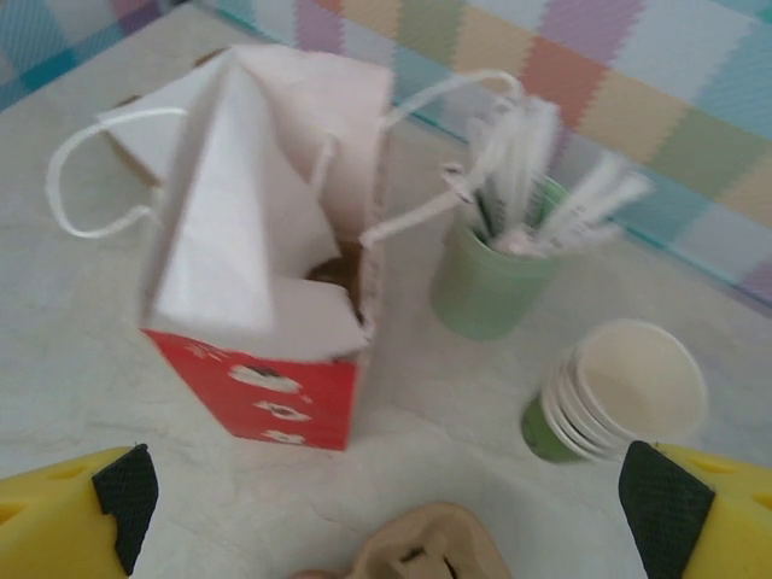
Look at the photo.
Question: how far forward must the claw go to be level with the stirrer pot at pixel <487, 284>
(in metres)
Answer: 0.324 metres

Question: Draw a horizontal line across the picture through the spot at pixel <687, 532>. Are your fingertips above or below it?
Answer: above

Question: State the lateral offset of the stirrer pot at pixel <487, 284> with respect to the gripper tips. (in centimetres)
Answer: right 9.5 centimetres

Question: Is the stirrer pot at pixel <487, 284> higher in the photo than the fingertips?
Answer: yes

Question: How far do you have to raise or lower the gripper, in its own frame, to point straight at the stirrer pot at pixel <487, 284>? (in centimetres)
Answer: down 11.3 centimetres

